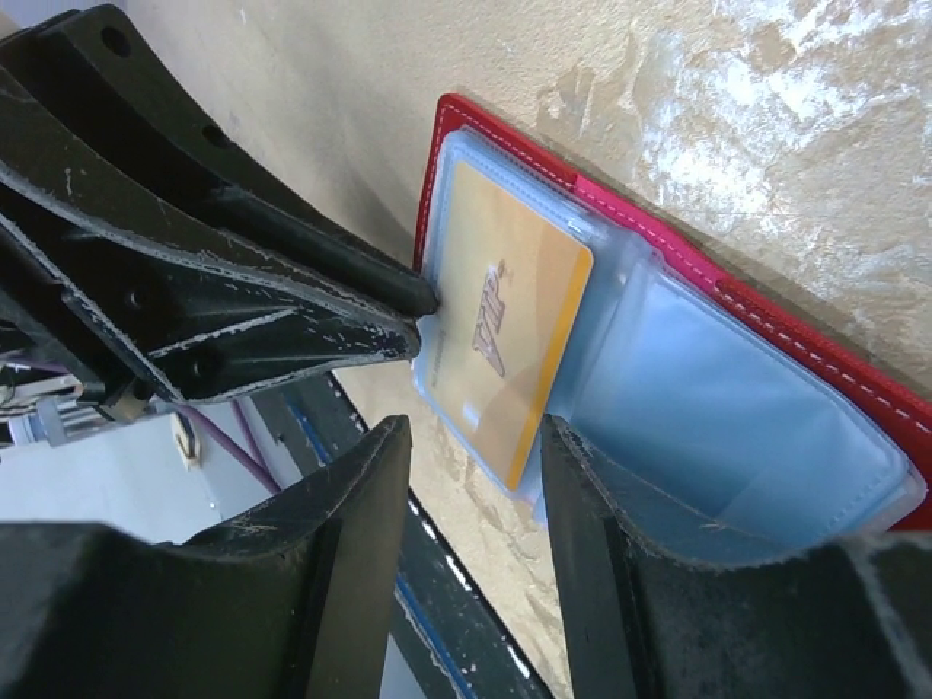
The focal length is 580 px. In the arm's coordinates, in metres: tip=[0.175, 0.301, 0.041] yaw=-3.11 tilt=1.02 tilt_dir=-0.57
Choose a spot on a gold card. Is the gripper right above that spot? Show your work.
Gold card: at (513, 277)
Spot straight below the gripper: (524, 408)
Gap right in the picture ≈ -0.005 m
Gap up in the picture ≈ 0.036 m
Picture right, in the arm's axes = (cos(yaw), sin(yaw)) = (cos(-3.11), sin(-3.11)) = (-1.000, -0.032)
Picture up, in the arm's axes = (-sin(yaw), cos(yaw)) = (0.032, -1.000)
Move = gap right * picture right + gap up * picture up = -0.005 * (-1.000, -0.032) + 0.036 * (0.032, -1.000) = (0.006, -0.036) m
Target = tip + move = (0.175, 0.301) + (0.006, -0.036) = (0.181, 0.265) m
Length of the move = sqrt(0.006^2 + (-0.036)^2) = 0.036 m
Lined up (within 0.02 m)? 0.036 >= 0.02, so no
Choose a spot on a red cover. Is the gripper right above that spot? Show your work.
Red cover: at (891, 407)
Spot straight below the gripper: (524, 408)
Gap right in the picture ≈ 0.081 m
Gap up in the picture ≈ 0.029 m
Picture right, in the arm's axes = (cos(yaw), sin(yaw)) = (cos(-3.11), sin(-3.11)) = (-1.000, -0.032)
Picture up, in the arm's axes = (-sin(yaw), cos(yaw)) = (0.032, -1.000)
Move = gap right * picture right + gap up * picture up = 0.081 * (-1.000, -0.032) + 0.029 * (0.032, -1.000) = (-0.080, -0.032) m
Target = tip + move = (0.175, 0.301) + (-0.080, -0.032) = (0.095, 0.269) m
Length of the move = sqrt((-0.080)^2 + (-0.032)^2) = 0.086 m
Lined up (within 0.02 m)? 0.086 >= 0.02, so no
